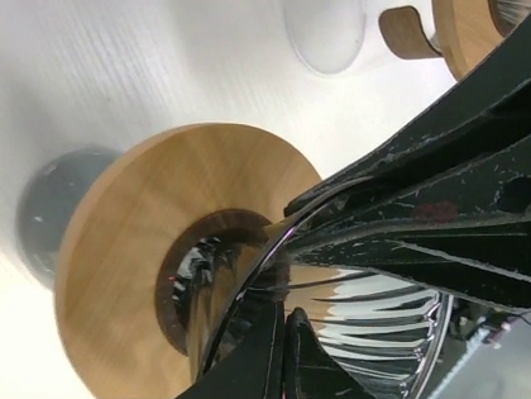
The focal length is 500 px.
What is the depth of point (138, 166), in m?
0.155
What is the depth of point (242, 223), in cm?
18.2
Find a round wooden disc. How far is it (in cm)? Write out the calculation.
Pixel: (192, 172)
Endpoints: (82, 377), (241, 126)
Size in pixels = √((241 - 82)² + (377 - 126)²) = 297 px
Physical size ≈ 10.0 cm
Distance from the camera = focal length · physical size / size in pixels = 500 · 10.0 / 297 = 16.8 cm
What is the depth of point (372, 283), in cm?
18.6
